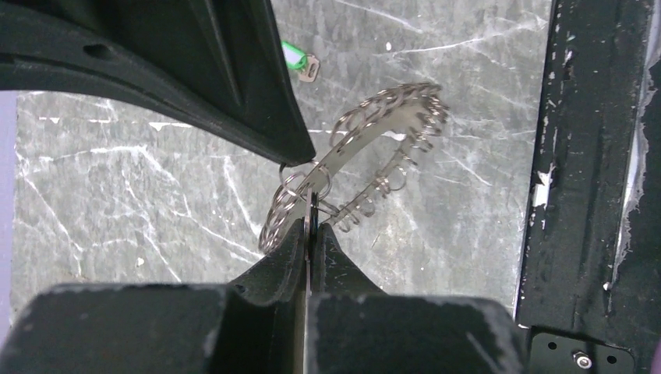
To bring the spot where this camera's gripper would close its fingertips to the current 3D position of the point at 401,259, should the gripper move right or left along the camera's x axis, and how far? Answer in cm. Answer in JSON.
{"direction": "right", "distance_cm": 7.5}

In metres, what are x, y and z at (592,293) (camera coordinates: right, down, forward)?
(0.214, 0.085, 0.271)

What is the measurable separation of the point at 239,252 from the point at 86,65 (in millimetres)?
302

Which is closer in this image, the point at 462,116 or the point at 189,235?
the point at 462,116

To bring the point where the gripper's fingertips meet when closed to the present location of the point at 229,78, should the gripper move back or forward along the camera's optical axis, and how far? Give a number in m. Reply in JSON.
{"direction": "back", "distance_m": 0.023}

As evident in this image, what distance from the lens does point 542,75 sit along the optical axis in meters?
0.282

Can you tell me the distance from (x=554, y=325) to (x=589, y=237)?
80 millimetres

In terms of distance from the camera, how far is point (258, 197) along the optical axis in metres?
0.377

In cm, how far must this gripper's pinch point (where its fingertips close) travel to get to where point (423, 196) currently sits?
19.3

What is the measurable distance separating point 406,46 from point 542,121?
138 mm

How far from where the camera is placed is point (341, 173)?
13.52 inches

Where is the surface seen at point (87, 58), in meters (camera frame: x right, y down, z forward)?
(-0.076, -0.041, 0.104)

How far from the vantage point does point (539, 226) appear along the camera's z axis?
285 millimetres

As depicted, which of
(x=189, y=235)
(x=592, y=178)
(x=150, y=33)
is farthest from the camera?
(x=189, y=235)

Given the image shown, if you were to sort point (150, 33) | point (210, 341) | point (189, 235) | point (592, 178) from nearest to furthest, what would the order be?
1. point (210, 341)
2. point (150, 33)
3. point (592, 178)
4. point (189, 235)

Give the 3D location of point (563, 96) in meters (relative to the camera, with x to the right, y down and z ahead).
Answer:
(0.194, -0.077, 0.276)

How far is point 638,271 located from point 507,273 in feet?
0.299

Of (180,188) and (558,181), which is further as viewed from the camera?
(180,188)

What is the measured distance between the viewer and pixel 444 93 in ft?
1.012

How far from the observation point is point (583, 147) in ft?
0.892

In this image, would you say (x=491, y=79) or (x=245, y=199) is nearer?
(x=491, y=79)

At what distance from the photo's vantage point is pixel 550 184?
0.281 metres

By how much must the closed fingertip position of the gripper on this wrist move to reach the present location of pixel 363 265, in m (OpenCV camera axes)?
(0.040, 0.059, 0.189)

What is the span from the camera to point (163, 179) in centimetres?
42.2

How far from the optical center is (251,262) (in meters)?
0.382

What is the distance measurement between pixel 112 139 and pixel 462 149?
0.440 m

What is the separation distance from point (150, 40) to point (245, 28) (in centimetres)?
3.6
